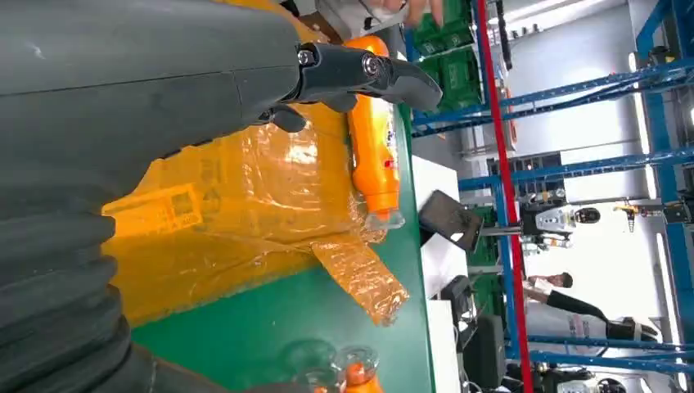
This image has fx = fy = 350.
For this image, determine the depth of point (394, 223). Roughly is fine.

21 in.

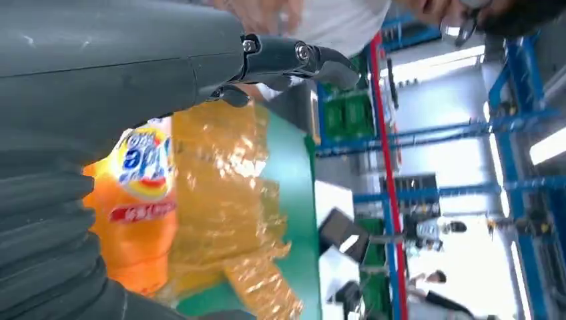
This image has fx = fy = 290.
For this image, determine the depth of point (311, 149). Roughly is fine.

32 in.

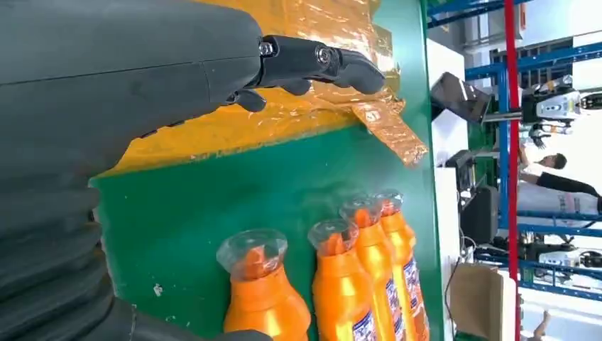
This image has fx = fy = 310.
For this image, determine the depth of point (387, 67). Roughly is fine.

23 in.

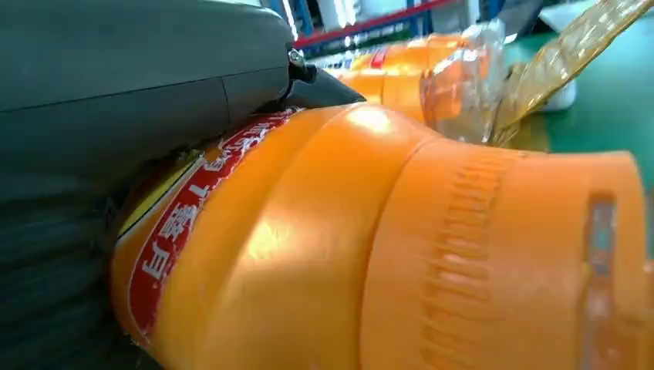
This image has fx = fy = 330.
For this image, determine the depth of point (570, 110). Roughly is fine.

9 in.

